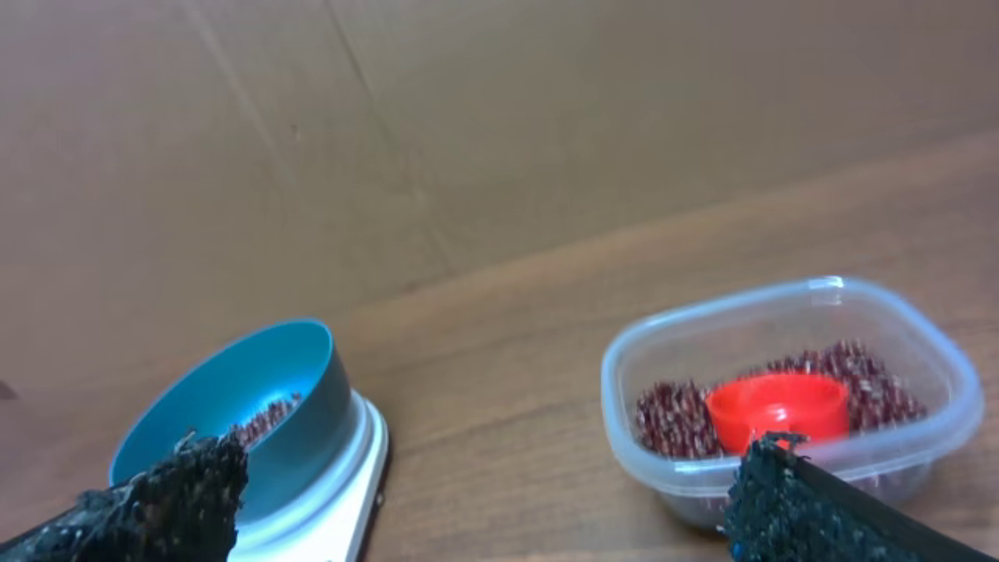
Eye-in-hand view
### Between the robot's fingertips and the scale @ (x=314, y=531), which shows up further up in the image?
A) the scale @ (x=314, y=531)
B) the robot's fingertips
B

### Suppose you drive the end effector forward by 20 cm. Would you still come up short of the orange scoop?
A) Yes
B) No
B

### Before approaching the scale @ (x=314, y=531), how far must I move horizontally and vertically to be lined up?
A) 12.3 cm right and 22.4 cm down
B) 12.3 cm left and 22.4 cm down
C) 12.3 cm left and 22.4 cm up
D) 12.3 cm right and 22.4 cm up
B

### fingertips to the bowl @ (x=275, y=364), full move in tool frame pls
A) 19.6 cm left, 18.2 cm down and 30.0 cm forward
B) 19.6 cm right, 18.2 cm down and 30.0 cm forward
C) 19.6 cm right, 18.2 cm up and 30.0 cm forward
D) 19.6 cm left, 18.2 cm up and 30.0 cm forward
A

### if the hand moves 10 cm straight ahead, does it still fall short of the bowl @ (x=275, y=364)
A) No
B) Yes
B

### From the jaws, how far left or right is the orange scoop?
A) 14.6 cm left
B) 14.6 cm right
B

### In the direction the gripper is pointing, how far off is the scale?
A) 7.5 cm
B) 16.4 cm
B

